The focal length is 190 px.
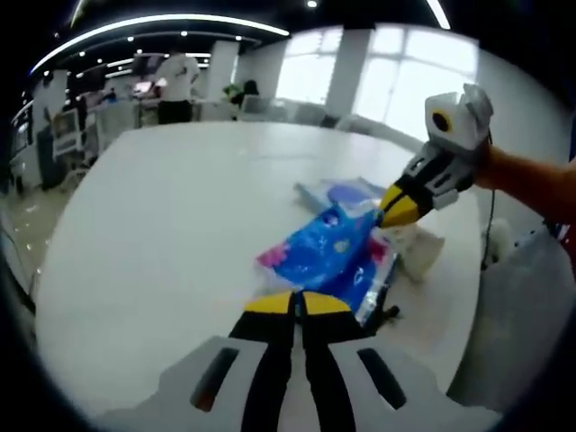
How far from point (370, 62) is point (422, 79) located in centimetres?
93.8

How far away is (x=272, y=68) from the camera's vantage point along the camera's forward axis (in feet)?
13.078

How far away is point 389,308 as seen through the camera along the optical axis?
0.557ft

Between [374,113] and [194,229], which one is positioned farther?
[374,113]

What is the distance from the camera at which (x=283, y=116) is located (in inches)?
109.96

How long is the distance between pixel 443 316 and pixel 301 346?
0.191 m

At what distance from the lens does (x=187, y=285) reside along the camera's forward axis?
154mm

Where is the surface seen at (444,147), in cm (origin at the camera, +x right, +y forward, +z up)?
(17.8, 16.8, 7.7)

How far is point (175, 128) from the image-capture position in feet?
2.190

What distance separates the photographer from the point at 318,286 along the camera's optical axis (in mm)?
135

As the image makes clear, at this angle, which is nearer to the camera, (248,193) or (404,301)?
(404,301)

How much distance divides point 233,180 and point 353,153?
0.589 m

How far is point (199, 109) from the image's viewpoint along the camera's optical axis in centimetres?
233.9

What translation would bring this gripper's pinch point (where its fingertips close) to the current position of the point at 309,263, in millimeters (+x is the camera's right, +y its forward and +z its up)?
(14, 34, 7)

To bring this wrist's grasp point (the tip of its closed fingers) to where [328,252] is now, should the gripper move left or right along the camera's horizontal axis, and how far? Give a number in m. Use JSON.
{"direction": "right", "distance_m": 0.031}

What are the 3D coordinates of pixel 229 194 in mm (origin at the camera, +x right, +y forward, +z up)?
(-110, 303, 28)

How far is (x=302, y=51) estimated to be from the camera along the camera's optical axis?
3118 millimetres

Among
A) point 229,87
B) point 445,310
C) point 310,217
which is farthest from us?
point 229,87

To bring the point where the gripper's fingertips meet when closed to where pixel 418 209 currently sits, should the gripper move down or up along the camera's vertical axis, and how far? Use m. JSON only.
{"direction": "up", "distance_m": 0.053}

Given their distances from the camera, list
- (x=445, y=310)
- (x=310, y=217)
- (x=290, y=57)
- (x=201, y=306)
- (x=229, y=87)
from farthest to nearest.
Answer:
1. (x=290, y=57)
2. (x=229, y=87)
3. (x=310, y=217)
4. (x=445, y=310)
5. (x=201, y=306)

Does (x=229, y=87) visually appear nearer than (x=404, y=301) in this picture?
No

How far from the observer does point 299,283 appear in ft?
0.450

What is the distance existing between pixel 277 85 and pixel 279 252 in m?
5.029

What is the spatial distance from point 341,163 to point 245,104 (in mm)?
2335

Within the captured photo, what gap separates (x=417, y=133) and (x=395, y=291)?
2628 millimetres

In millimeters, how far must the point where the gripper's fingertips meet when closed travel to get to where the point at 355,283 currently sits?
63

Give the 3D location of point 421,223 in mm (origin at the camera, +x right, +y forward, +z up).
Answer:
(283, 362, -27)
